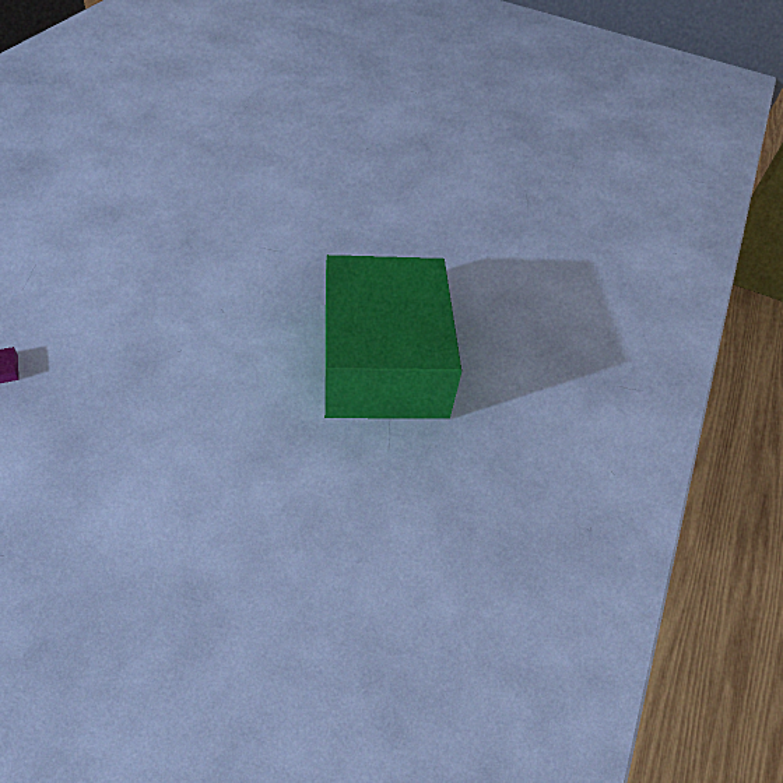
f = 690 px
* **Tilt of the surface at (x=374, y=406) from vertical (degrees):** 0°
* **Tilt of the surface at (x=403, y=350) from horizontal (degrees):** 0°
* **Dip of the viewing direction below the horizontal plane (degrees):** 51°
